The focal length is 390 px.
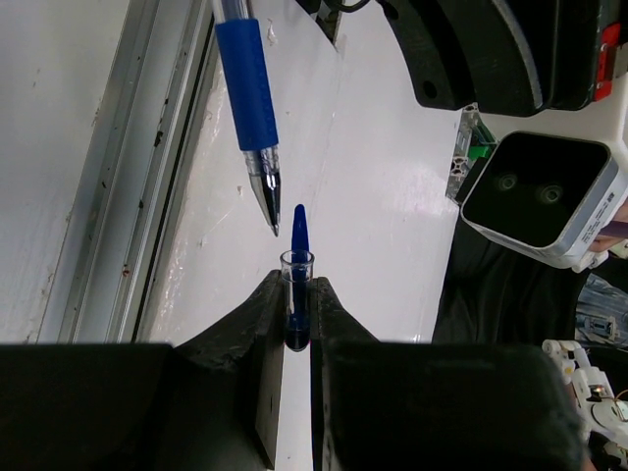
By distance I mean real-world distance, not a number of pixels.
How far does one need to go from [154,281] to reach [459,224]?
25.45 inches

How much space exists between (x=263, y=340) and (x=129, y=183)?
0.206m

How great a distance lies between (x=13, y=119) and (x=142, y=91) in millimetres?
77

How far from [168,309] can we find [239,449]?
0.219 m

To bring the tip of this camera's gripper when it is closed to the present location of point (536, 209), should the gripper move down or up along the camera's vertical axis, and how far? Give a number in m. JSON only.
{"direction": "up", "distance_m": 0.028}

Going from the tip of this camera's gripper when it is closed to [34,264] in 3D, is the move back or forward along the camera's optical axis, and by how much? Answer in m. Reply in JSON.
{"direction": "forward", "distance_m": 0.061}

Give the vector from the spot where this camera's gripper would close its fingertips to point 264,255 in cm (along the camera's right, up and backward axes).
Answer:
(-3.8, 0.2, -19.6)

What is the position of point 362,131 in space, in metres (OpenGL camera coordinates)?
(0.057, 0.125, -0.449)

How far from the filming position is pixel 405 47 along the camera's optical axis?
0.450ft

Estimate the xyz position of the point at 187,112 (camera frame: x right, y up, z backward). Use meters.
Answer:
(-0.091, 0.092, -0.278)

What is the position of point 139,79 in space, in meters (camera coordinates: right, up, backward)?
(-0.112, 0.102, -0.245)

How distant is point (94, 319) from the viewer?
245 millimetres

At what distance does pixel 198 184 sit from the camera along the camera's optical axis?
28.0cm

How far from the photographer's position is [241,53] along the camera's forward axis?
8.7cm

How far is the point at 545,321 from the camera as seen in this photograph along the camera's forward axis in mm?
812

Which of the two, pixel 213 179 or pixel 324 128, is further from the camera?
pixel 324 128

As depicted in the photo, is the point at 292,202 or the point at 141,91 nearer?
the point at 141,91

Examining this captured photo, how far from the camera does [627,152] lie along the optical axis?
12.9cm

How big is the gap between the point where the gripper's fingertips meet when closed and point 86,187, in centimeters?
15.7

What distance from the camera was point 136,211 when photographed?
260 mm

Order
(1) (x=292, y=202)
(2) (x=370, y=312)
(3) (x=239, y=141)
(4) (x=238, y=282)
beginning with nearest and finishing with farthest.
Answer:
(3) (x=239, y=141), (4) (x=238, y=282), (1) (x=292, y=202), (2) (x=370, y=312)

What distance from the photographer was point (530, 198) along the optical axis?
5.69 inches

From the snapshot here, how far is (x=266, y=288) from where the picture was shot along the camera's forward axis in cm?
12.2

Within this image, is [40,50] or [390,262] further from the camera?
[390,262]

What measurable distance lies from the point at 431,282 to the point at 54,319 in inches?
23.43

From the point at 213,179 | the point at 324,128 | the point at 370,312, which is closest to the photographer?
the point at 213,179

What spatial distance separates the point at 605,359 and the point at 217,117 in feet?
2.970
